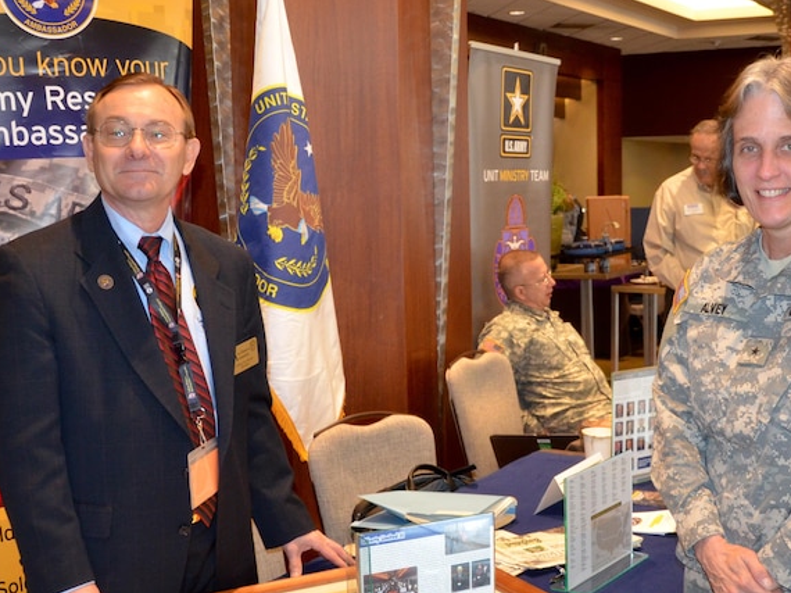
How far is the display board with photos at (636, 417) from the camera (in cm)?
262.9
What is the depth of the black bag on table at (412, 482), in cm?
263.1
